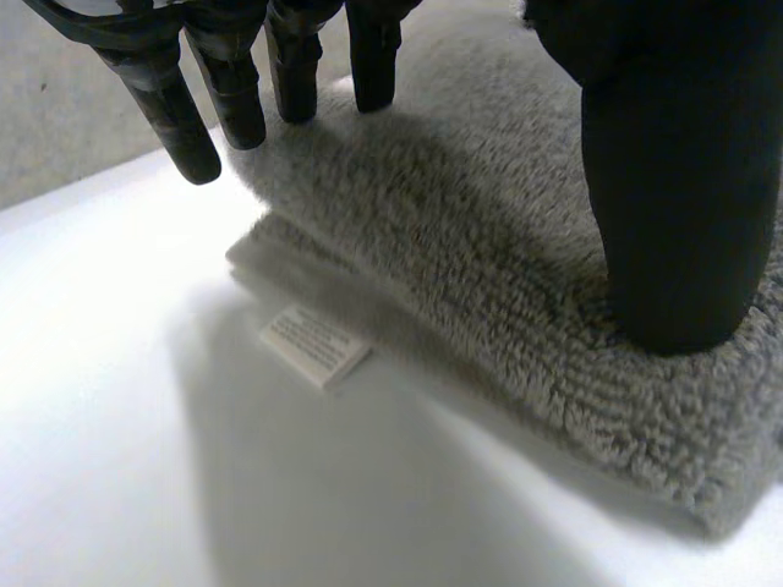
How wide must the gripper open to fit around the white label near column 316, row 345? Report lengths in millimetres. 44 millimetres
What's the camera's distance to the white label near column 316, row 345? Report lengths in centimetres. 36.0 centimetres
